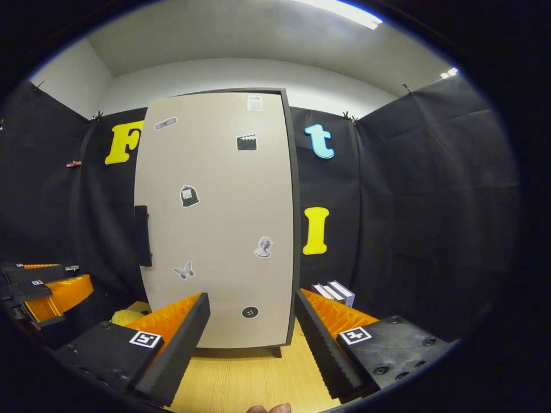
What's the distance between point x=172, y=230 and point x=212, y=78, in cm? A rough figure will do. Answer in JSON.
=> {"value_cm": 137}
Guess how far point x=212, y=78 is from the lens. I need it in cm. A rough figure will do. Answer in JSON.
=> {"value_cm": 100}
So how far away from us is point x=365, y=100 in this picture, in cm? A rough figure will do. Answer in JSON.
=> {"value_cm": 127}
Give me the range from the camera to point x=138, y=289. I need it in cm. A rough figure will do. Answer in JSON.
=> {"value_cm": 67}
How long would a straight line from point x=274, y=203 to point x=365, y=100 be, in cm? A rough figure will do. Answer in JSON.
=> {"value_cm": 166}
